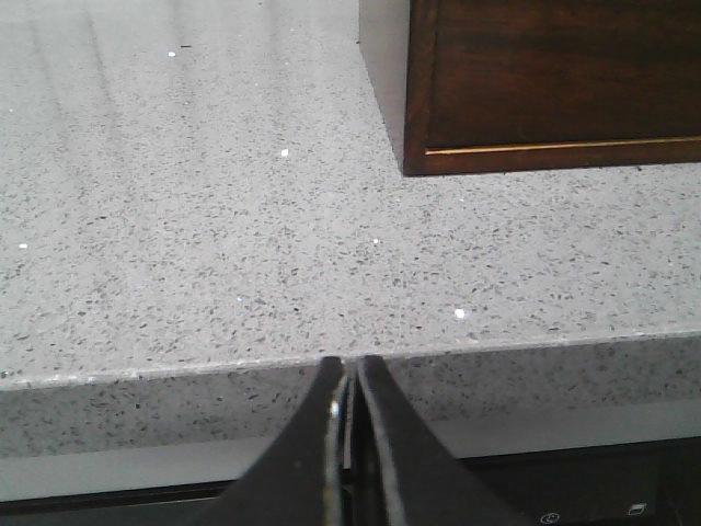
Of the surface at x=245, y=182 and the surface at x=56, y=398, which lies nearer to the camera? surface at x=56, y=398
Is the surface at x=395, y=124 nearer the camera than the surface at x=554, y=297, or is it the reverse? surface at x=554, y=297
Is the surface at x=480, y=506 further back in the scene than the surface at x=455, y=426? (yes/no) no
